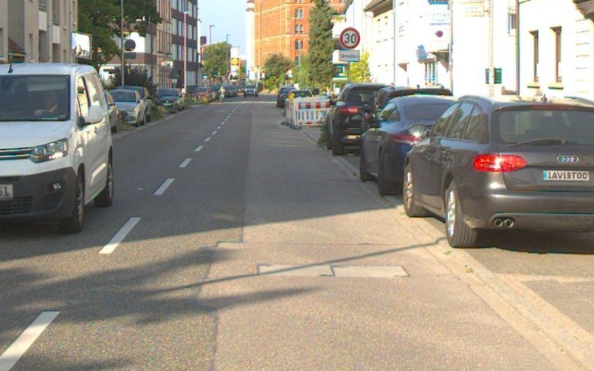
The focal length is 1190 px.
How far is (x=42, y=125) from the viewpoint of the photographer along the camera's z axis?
42.3 feet

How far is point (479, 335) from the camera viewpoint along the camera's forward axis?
7.52m

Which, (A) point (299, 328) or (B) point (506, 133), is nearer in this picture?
(A) point (299, 328)

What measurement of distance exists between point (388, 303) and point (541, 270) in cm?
220

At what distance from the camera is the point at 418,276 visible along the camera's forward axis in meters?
9.85

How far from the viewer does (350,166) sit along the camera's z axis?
23.4 m

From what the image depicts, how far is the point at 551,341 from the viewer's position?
24.6 feet

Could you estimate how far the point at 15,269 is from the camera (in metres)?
10.2

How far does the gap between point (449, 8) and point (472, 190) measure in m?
35.3

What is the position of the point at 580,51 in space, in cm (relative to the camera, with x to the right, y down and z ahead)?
(686, -309, 2880)

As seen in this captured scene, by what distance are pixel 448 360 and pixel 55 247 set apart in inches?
225

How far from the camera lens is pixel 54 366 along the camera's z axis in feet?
22.0

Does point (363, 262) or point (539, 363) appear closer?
point (539, 363)

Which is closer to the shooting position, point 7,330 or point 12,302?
point 7,330

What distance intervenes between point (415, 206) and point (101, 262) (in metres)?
4.99

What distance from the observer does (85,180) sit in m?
12.9

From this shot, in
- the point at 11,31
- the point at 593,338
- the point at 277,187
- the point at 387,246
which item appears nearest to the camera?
the point at 593,338

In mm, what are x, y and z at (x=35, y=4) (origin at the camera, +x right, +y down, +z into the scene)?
(-12414, -8182, 56033)

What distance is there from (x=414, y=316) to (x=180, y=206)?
7440 mm

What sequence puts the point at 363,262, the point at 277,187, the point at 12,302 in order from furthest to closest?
the point at 277,187 > the point at 363,262 > the point at 12,302

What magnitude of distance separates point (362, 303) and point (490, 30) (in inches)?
1225

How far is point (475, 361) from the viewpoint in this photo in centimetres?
684

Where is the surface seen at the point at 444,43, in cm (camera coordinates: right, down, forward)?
(588, -536, 4717)
